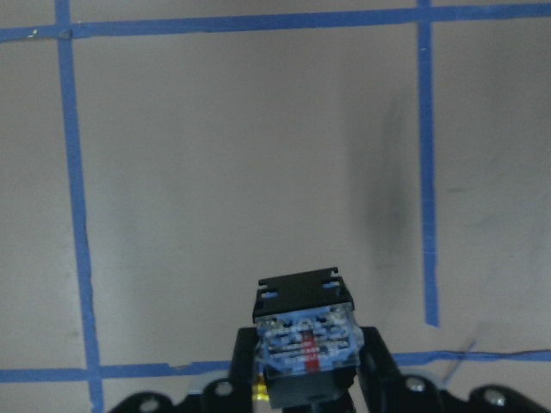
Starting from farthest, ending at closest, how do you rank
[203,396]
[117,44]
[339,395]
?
[117,44] → [339,395] → [203,396]

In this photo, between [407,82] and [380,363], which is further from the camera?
[407,82]

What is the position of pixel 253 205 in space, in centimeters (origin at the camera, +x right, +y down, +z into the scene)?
(-1.6, -0.2, 27.6)

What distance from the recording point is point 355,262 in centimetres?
27.9

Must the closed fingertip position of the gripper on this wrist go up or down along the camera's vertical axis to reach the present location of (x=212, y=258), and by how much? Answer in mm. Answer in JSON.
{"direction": "up", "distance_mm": 22}

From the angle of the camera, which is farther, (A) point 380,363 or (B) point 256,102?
(B) point 256,102

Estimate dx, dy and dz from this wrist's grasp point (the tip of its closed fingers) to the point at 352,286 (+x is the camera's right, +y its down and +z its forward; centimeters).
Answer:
(4.1, -0.3, 12.0)

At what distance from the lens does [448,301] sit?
28.1 cm

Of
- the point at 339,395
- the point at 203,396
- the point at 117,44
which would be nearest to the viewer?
the point at 203,396

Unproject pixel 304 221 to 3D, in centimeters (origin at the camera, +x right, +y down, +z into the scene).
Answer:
(1.9, 0.9, 27.6)

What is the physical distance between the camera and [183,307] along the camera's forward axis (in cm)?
28.1

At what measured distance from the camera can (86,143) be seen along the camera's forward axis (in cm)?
27.2

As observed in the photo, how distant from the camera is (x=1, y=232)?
0.910 feet

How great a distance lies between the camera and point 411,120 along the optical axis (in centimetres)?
27.1

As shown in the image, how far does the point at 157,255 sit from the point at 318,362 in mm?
174

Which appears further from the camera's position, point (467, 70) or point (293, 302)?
point (467, 70)

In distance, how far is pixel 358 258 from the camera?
27.9cm

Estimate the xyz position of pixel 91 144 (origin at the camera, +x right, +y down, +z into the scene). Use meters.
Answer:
(-0.126, -0.044, 0.272)

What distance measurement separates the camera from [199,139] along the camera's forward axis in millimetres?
272

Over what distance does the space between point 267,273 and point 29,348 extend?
0.586 ft

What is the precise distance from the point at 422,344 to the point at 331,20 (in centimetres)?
23.3

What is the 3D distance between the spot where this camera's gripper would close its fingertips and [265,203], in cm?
13.2

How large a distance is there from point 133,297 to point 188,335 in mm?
48

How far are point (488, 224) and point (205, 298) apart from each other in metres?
0.204

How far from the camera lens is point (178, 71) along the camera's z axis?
0.269 meters

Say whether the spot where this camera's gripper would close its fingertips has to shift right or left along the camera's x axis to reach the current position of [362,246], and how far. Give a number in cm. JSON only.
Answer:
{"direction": "right", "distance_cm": 4.8}

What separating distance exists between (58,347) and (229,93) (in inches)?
8.50
